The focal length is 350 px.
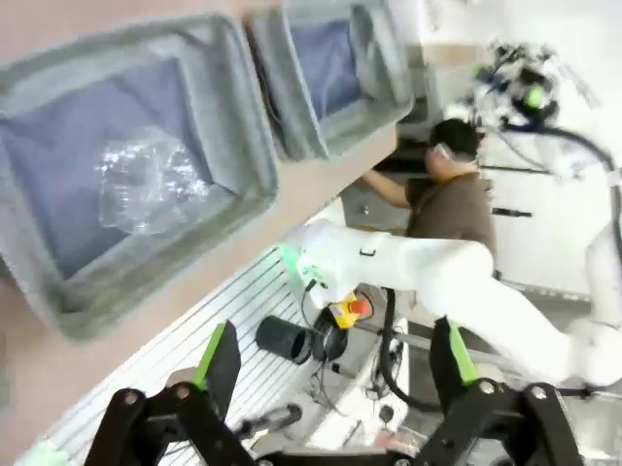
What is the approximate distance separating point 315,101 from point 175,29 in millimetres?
287

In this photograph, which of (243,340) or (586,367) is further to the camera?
(243,340)

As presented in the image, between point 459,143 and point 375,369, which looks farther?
point 459,143

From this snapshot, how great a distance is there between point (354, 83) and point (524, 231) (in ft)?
9.813

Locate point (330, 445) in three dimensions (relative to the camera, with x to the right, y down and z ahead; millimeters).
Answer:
(41, 560, 843)

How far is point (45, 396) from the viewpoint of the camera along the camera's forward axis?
10.00 inches

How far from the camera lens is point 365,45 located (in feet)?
1.853

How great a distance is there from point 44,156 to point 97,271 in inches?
4.83

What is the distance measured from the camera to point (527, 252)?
303.4 cm

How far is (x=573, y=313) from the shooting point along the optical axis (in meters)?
2.825

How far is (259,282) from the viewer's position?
2.315 ft

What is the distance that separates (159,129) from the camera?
33.4cm

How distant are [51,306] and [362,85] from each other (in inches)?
23.87

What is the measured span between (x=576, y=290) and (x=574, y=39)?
95.43 inches

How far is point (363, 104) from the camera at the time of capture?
63.9cm

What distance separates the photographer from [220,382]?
115 mm

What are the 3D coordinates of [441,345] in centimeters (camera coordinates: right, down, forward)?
(4.8, 4.0, 12.4)

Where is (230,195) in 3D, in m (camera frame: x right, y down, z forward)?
(-0.104, -0.052, 0.422)

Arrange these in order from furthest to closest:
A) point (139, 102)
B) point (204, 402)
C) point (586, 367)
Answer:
point (586, 367) → point (139, 102) → point (204, 402)

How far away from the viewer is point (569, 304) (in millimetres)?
2959

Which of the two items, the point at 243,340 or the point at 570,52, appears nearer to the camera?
the point at 243,340

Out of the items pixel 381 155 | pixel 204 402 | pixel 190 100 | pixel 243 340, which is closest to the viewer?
pixel 204 402

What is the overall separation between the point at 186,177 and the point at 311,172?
23.7 centimetres
